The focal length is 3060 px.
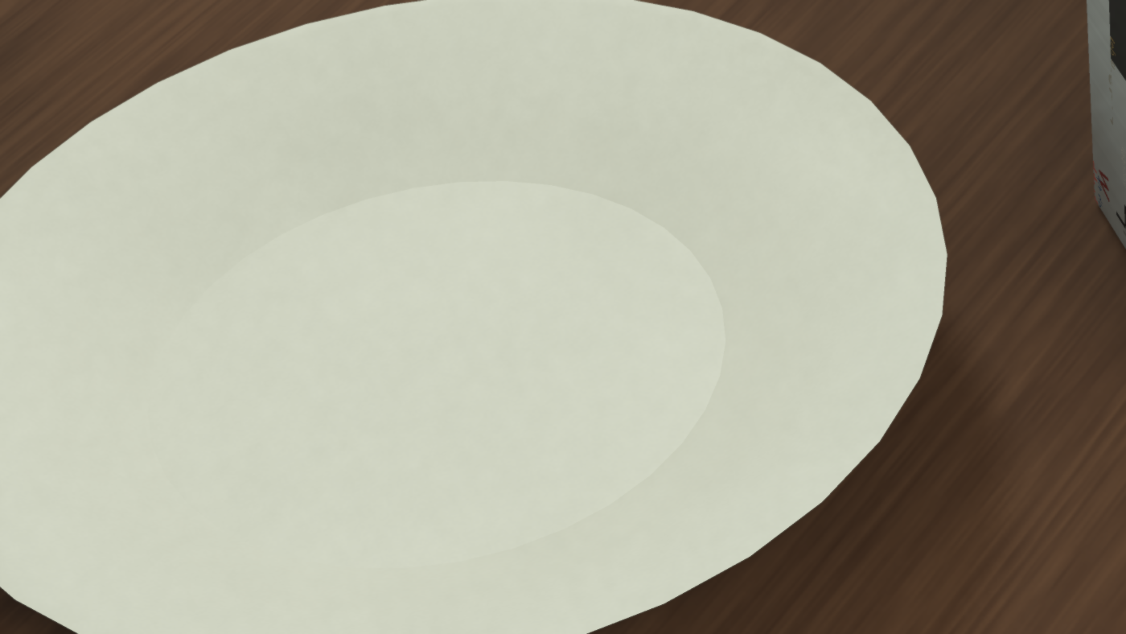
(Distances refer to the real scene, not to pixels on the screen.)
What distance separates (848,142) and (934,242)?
36mm

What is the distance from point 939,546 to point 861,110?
0.314 feet

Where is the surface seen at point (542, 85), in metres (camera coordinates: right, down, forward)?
(-0.004, -0.044, 0.588)

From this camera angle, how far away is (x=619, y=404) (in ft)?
1.729

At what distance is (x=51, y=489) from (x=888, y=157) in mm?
158

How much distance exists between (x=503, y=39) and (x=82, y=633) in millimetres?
167

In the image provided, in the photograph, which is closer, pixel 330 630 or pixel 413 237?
pixel 330 630

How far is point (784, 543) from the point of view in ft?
1.644

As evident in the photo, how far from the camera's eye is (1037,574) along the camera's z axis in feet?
1.600

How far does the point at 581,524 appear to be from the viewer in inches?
19.86

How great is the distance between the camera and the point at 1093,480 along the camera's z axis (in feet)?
1.647

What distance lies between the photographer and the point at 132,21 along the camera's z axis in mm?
649

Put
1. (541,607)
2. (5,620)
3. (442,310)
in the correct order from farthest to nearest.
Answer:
1. (442,310)
2. (5,620)
3. (541,607)

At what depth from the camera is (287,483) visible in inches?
20.61

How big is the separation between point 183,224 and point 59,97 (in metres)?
0.070

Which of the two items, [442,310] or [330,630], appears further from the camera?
[442,310]

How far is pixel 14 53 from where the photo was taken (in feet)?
2.120

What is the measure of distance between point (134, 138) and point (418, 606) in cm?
14.0

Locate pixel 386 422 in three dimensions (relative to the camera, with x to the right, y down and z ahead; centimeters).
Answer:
(-3.1, 1.8, 53.2)

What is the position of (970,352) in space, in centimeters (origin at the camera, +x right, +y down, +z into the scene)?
(7.1, 0.6, 53.0)

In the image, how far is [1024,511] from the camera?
49.9 cm

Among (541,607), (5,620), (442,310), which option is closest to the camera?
(541,607)

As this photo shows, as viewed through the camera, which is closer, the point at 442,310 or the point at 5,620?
the point at 5,620
